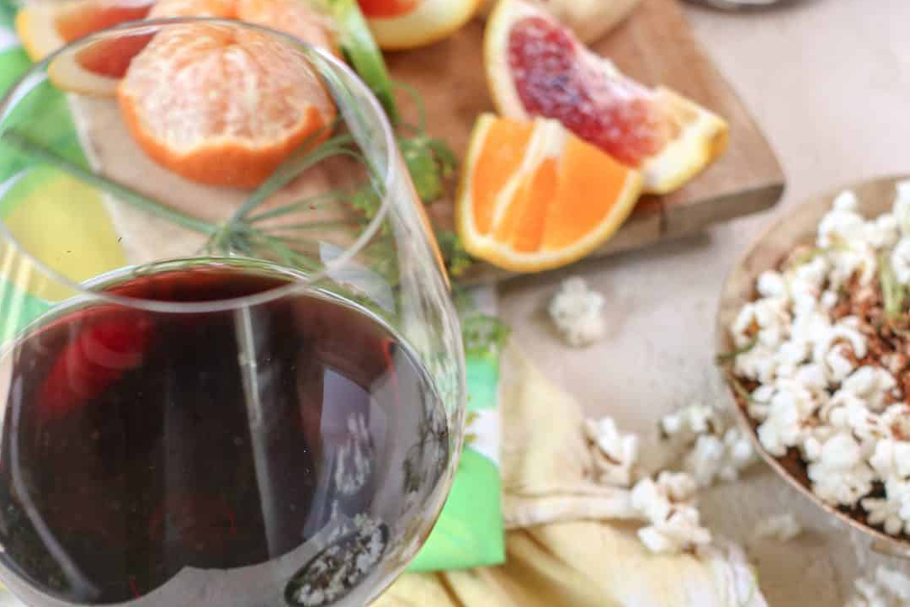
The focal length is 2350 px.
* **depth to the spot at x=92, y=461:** 44 cm
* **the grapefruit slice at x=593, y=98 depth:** 65 cm
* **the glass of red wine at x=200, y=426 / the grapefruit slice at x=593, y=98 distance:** 26 cm
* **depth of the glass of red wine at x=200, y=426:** 44 cm
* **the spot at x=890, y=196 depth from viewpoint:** 62 cm
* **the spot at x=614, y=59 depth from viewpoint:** 68 cm
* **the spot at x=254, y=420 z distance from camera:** 44 cm
